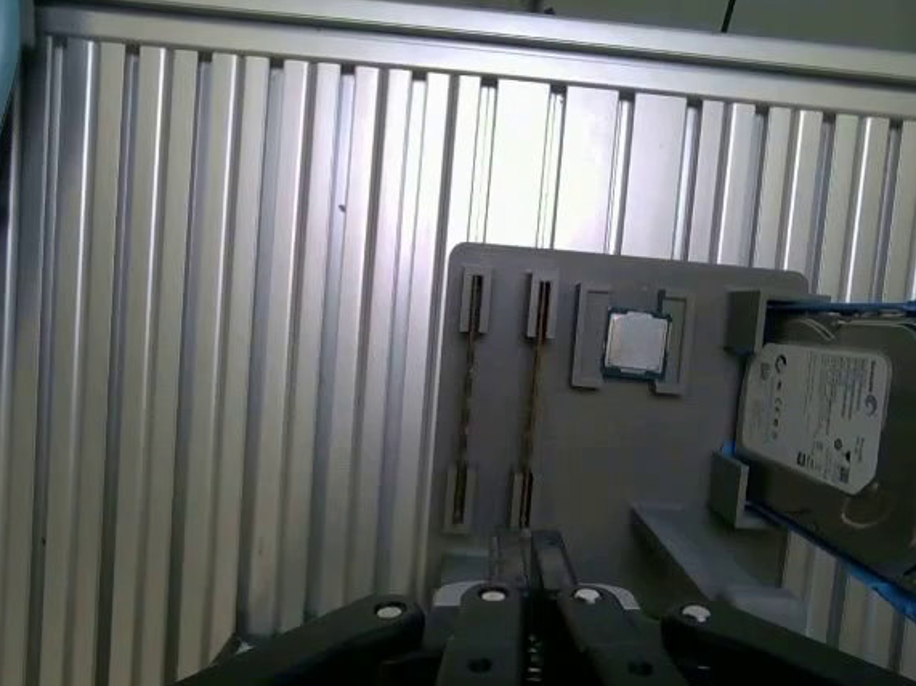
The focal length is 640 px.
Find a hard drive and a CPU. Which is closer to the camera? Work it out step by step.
Hard drive: pixel (841, 425), depth: about 26.7 cm
CPU: pixel (636, 347), depth: about 34.8 cm
Compare the depths: 26.7 < 34.8
Closer to the camera: hard drive
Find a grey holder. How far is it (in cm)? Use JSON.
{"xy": [607, 473], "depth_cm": 36.3}
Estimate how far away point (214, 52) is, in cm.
35.2
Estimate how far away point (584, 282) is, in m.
0.348
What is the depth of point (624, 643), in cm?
9.1
